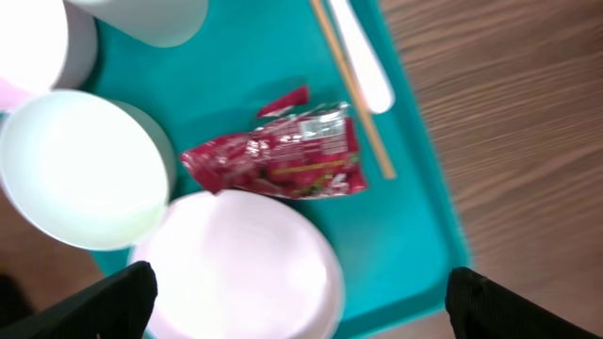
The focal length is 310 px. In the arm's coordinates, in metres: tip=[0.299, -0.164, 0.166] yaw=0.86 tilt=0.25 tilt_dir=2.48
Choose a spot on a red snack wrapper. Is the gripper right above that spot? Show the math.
Red snack wrapper: at (292, 160)
Going straight down, the gripper lands at: (304, 174)
Error right in the image ~ -0.009 m
Error up in the image ~ 0.011 m
Image right, in the arm's axes = (cos(yaw), sin(yaw)) = (cos(0.86), sin(0.86)) = (0.652, 0.758)
Image up, in the arm's axes = (-sin(yaw), cos(yaw)) = (-0.758, 0.652)
Move = error right * image right + error up * image up = -0.009 * (0.652, 0.758) + 0.011 * (-0.758, 0.652) = (-0.014, 0.000) m
Target = tip + move = (0.299, -0.164) + (-0.014, 0.000) = (0.285, -0.164) m
Length of the move = sqrt((-0.014)**2 + 0.000**2) = 0.014 m
Lined up (within 0.02 m)? 0.014 < 0.02, so yes
